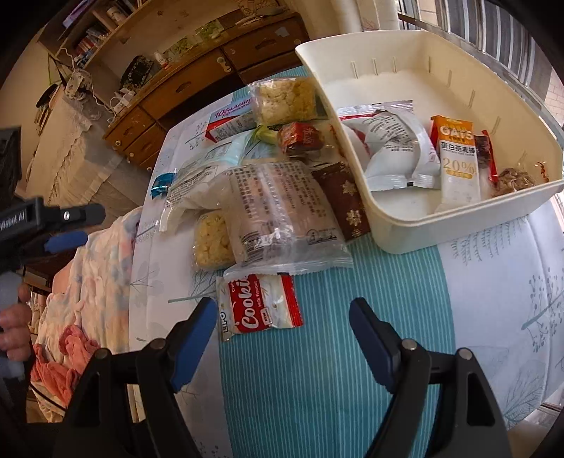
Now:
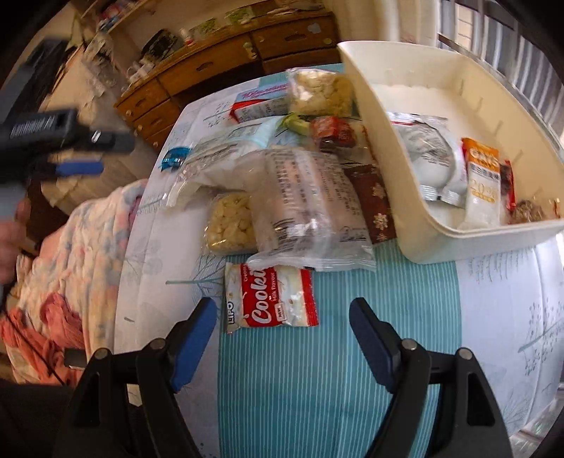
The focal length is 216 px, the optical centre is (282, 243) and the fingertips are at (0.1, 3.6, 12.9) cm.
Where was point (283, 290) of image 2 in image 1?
[266, 296]
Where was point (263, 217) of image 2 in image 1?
[235, 232]
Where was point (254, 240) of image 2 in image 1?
[232, 254]
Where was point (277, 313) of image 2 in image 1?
[263, 317]
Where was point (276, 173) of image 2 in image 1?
[240, 191]
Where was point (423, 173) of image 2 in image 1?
[387, 162]
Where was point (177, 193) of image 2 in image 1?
[167, 218]
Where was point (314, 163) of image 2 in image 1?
[276, 174]
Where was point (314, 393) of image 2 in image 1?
[309, 391]
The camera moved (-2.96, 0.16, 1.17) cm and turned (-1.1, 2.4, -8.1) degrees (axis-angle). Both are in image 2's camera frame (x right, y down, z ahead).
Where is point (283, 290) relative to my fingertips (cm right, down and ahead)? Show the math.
In image 1: (266, 296)
Lens distortion: small
Corrected for the turn = (266, 296) rotated by (1.1, -2.4, 8.1) degrees = (250, 288)
Shift in x = 250 - 283 = -33 px
Pixels from centre = 250 - 282 = -32 px
Depth = (focal length * move right - pixels from centre * move ahead) / shift = (216 * (-2.96) - (-32) * 1.17) / (-33) = (-639.36 - (-37.44)) / (-33) = -601.92 / (-33) = 18.2 cm
Right of the camera = (x - centre x) * depth / focal length = (283 - 282) * 18.2 / 216 = 0.1 cm
Down from the camera = (y - centre y) * depth / focal length = (290 - 243) * 18.2 / 216 = 4.0 cm
Offset = (right, down, depth) - fingertips = (0.1, 4.0, 18.2) - (0.1, 3.6, 12.9) = (0.0, 0.4, 5.3) cm
Between the fingers? no
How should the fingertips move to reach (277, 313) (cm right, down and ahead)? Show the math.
In image 1: (263, 317)
Lens distortion: small
Corrected for the turn = (263, 317) rotated by (1.1, -2.4, 8.1) degrees = (244, 309)
Shift in x = 244 - 277 = -33 px
Pixels from centre = 244 - 282 = -38 px
Depth = (focal length * move right - pixels from centre * move ahead) / shift = (216 * (-2.96) - (-38) * 1.17) / (-33) = (-639.36 - (-44.46)) / (-33) = -594.9 / (-33) = 18.0 cm
Right of the camera ~ -0.5 cm
Down from the camera ~ 6.0 cm
Offset = (right, down, depth) - fingertips = (-0.5, 6.0, 18.0) - (0.1, 3.6, 12.9) = (-0.6, 2.4, 5.1) cm
Between the fingers? no
